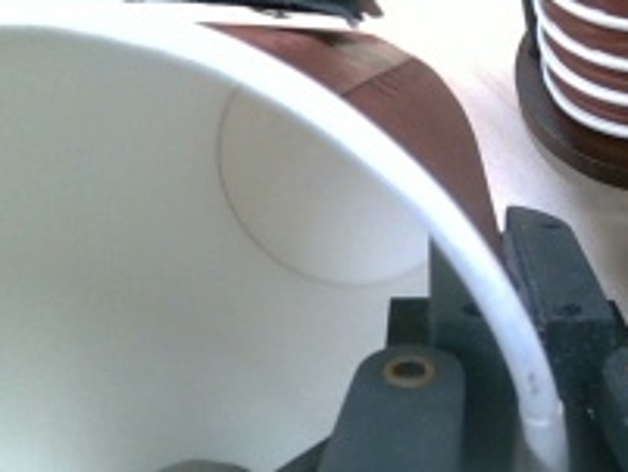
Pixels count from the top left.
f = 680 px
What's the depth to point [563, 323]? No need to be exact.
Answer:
7 cm
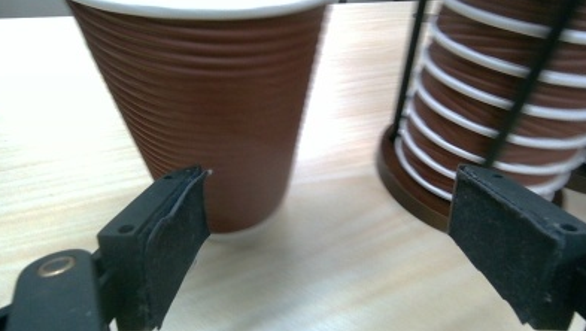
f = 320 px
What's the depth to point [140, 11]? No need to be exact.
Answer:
8 cm
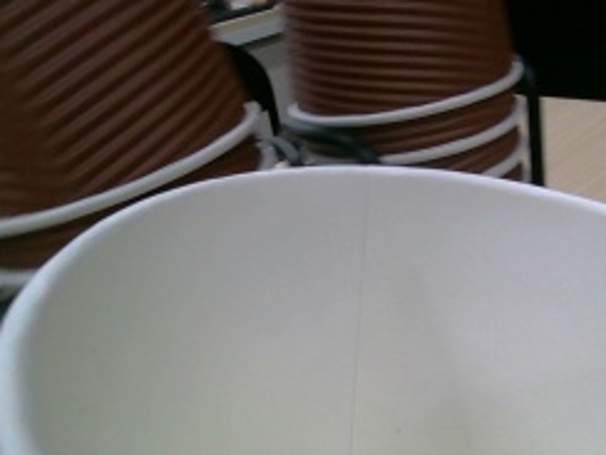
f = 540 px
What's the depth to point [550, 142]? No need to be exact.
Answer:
45 cm
